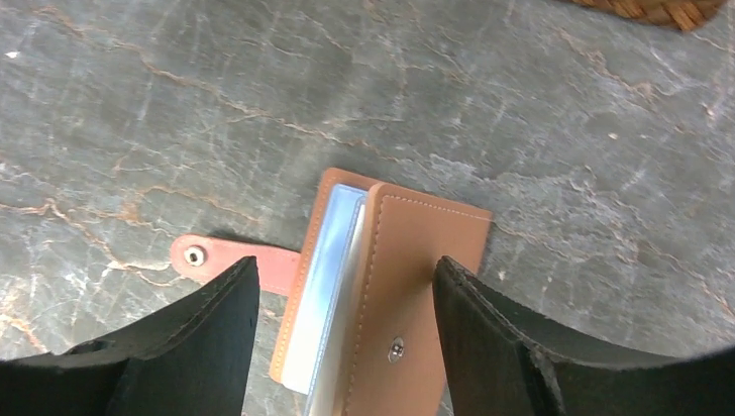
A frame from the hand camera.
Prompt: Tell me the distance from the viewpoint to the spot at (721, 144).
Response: 18.4 cm

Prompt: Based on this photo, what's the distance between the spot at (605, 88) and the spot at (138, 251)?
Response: 22.8 cm

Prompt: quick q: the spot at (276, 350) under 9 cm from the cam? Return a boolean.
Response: false

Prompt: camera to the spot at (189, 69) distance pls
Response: 20.9 cm

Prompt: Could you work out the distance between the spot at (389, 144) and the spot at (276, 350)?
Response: 11.0 cm

